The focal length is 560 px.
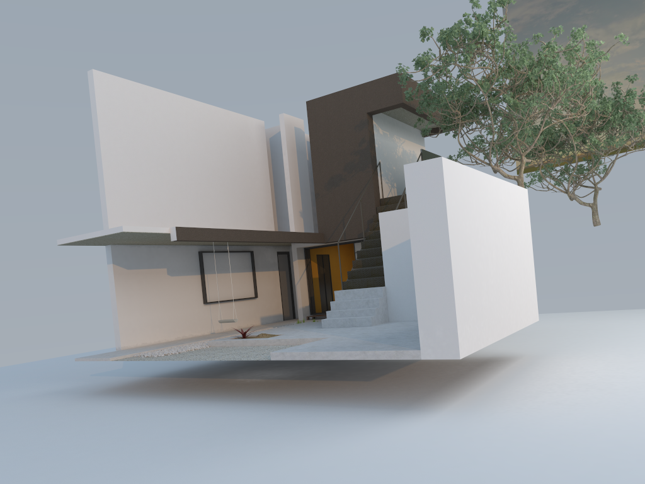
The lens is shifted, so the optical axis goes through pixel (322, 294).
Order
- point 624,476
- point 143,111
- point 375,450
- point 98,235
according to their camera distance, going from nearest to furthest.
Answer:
point 624,476, point 375,450, point 98,235, point 143,111

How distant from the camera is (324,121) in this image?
47.3 ft

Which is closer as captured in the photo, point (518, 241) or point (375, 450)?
point (375, 450)

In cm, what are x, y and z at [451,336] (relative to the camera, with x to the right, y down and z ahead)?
(151, 49, 652)

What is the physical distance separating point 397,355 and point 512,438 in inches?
73.6

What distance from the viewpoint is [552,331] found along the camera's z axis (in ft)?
43.7

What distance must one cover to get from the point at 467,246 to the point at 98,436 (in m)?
5.25

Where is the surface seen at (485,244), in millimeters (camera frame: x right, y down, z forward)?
(2241, -691, 7625)

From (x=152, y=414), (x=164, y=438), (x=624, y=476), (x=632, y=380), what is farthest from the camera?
(x=152, y=414)

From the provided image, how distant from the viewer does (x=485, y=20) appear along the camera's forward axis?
9724mm

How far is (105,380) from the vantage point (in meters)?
12.3

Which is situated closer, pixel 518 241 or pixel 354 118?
pixel 518 241

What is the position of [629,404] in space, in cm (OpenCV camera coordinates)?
(344, 123, 623)

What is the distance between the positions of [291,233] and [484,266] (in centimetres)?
675

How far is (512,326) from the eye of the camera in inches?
333

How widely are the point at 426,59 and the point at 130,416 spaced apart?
7.68 m

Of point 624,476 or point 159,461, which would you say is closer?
point 624,476

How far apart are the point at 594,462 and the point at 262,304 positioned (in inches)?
457

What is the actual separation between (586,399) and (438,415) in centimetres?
180

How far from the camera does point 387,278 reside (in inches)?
448

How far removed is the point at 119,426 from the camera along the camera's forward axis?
7.56m

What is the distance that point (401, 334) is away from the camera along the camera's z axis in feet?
28.5

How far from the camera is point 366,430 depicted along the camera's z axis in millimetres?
6195
